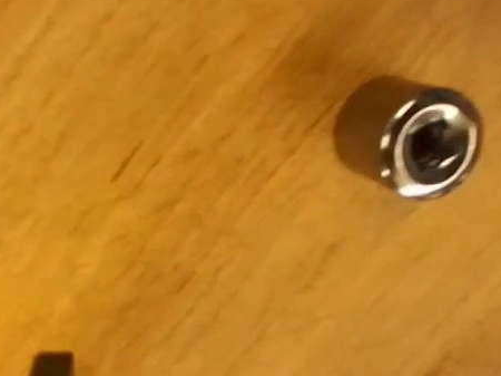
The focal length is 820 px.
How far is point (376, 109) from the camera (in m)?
0.203
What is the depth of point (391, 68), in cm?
21.5
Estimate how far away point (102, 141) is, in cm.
20.7
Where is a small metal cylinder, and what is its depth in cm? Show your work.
Location: (410, 123)
Endpoints: (335, 125), (479, 154)
Size in the image = √((479 − 335)² + (154 − 125)²) = 147 px
Actual size ≈ 3.6 cm
Distance = focal length × actual size / size in the image = 820 × 3.6 / 147 = 20.1 cm
